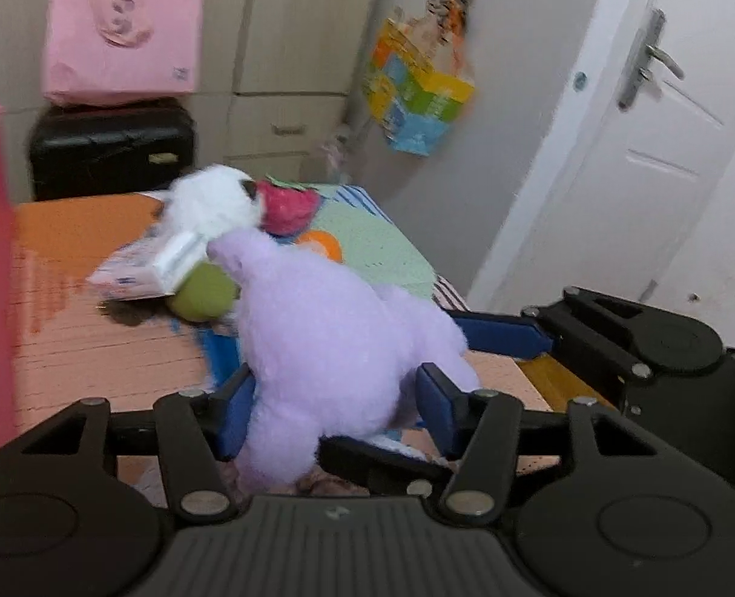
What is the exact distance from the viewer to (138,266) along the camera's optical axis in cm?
24.8

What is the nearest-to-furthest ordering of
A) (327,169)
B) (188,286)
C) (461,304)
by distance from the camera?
(188,286) < (461,304) < (327,169)

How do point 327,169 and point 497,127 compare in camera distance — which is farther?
point 327,169

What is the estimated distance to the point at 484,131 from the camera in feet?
2.740

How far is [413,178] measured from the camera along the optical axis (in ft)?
3.460

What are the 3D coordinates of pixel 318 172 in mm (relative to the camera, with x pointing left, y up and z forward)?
(138, 361, 1256)

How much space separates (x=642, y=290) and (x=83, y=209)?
1.635 meters

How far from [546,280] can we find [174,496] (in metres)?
1.097

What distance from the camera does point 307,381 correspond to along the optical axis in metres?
0.139

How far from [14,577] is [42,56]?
3.420 feet

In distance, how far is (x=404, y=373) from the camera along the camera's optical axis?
15.5 cm

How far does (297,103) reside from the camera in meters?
1.143

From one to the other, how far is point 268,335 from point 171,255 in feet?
0.453

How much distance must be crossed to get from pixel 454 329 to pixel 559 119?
2.223ft

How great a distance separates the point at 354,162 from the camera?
1.243 m

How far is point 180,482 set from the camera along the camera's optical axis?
0.066 m

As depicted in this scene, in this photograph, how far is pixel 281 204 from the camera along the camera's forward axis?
373 millimetres

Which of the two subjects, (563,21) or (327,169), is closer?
(563,21)

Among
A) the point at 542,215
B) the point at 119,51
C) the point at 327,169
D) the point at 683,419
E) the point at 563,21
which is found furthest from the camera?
the point at 327,169

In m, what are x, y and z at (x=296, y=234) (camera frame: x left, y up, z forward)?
(0.063, 0.058, 0.398)

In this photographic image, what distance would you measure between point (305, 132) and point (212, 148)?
0.920 feet

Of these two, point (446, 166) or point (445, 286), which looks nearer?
point (445, 286)

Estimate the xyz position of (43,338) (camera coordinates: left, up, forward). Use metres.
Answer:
(0.210, -0.030, 0.239)
